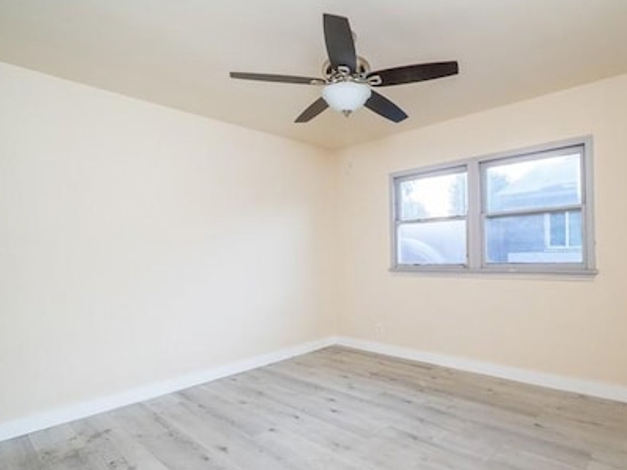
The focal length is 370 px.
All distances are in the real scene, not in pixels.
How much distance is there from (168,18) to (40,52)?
1.09 metres

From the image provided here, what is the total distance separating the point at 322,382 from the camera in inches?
138

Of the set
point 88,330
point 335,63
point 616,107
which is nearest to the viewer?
point 335,63

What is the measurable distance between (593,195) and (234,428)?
3.42 m

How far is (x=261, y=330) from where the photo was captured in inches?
170

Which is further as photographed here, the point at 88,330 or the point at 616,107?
the point at 88,330

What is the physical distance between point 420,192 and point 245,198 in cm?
199

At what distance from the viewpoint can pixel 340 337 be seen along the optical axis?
5029 millimetres

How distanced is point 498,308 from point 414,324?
1066 millimetres

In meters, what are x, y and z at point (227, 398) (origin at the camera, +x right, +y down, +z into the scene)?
(-0.72, 1.47, 3.31)

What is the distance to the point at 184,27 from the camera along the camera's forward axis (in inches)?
102

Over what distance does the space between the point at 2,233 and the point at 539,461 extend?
12.8ft

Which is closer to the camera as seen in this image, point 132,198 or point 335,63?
point 335,63

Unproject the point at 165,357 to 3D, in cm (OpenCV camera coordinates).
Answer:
(-132, 117, 364)

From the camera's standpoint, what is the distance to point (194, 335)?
3.83 m

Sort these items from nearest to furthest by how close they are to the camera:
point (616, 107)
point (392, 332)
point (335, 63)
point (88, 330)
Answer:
point (335, 63)
point (616, 107)
point (88, 330)
point (392, 332)

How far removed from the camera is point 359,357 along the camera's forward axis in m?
4.29

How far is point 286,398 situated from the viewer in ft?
10.5

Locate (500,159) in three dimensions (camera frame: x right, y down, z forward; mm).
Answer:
(1882, -741, 3444)

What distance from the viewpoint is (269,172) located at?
454 cm

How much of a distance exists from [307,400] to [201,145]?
2.68 m

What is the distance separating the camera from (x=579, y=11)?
2055mm
